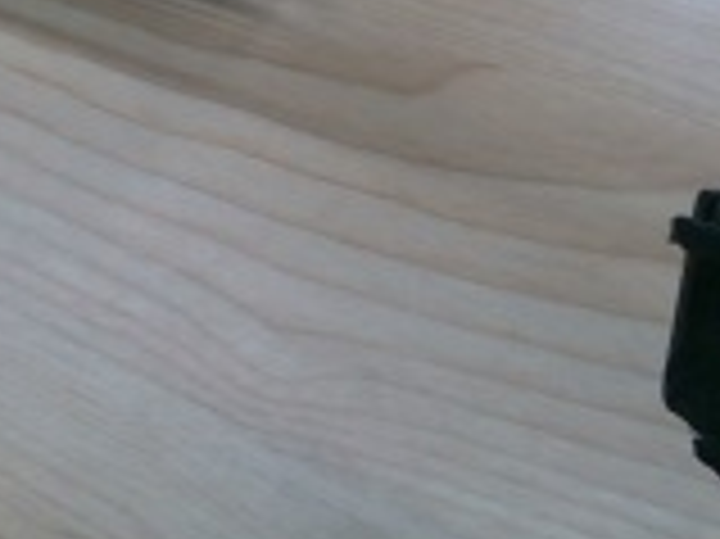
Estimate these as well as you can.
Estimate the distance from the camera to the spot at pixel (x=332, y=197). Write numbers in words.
Eighteen centimetres.
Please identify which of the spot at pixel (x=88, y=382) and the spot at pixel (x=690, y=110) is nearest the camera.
The spot at pixel (x=88, y=382).
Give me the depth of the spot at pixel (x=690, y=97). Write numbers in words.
Nineteen centimetres.
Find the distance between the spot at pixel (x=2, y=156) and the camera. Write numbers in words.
Eighteen centimetres.
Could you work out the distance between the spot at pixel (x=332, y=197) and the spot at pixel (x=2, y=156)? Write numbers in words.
Six centimetres.
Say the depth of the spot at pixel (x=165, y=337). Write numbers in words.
Sixteen centimetres.
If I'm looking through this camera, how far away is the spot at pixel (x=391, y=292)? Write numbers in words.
Seventeen centimetres.
